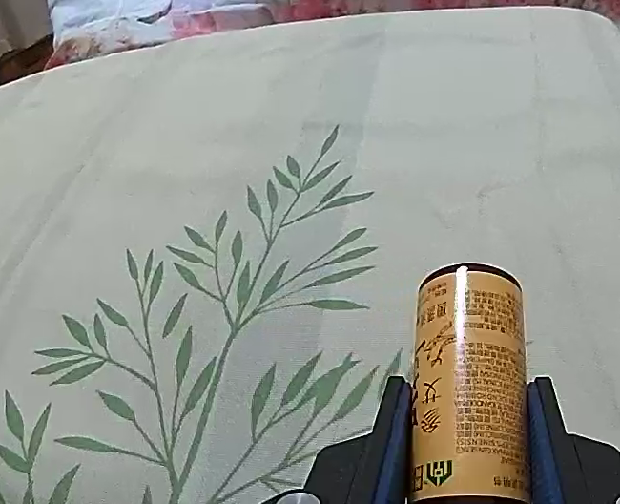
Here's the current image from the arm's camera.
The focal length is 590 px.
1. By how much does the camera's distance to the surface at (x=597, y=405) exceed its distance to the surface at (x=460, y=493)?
Around 2.1in deeper.
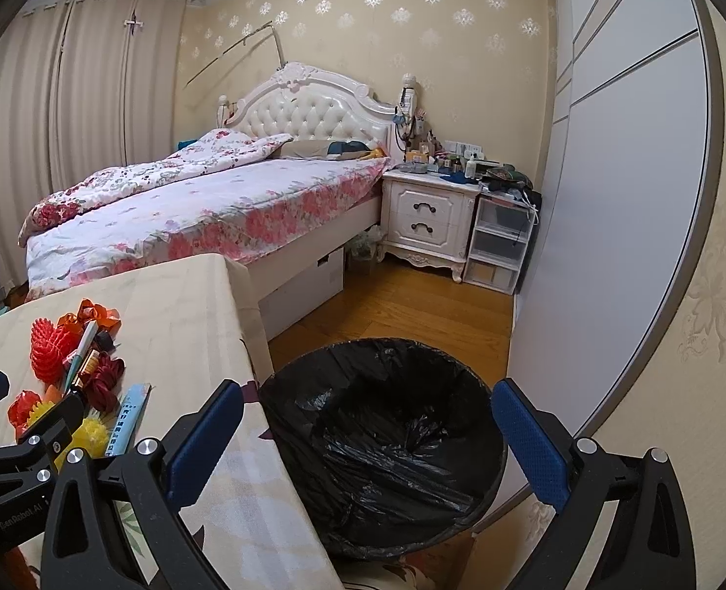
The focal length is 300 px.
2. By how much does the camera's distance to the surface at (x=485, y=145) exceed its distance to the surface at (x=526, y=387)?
Around 35.7in deeper.
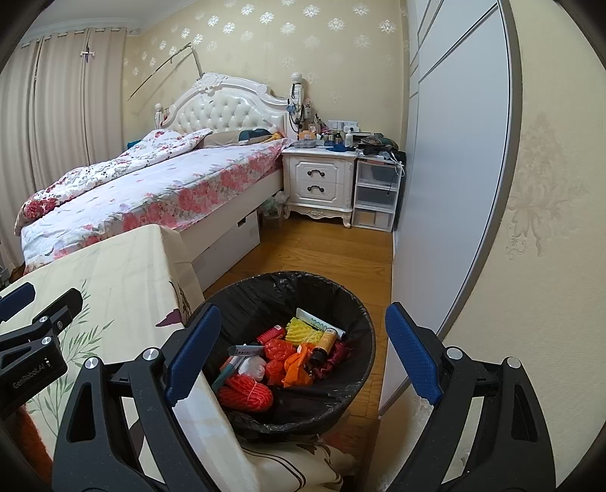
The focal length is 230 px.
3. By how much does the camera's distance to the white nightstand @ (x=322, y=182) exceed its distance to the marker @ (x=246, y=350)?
Around 51.4in deeper.
